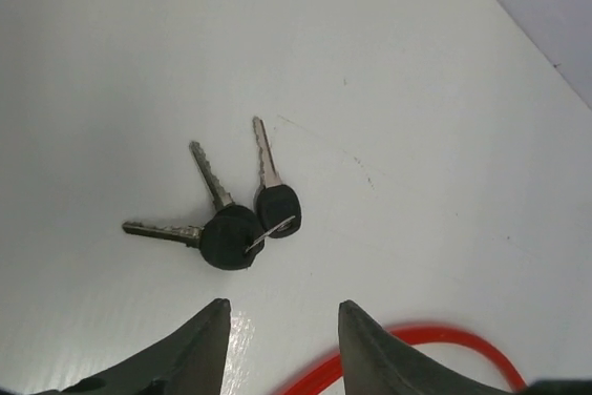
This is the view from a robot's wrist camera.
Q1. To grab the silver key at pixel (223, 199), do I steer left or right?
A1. left

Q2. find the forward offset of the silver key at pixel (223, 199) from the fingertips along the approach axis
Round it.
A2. about 7 centimeters

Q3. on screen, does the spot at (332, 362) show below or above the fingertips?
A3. below

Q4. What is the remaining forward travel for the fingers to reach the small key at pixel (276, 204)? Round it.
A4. about 8 centimeters

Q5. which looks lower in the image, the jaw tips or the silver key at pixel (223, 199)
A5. the jaw tips

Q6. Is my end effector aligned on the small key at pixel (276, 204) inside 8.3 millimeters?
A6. nope

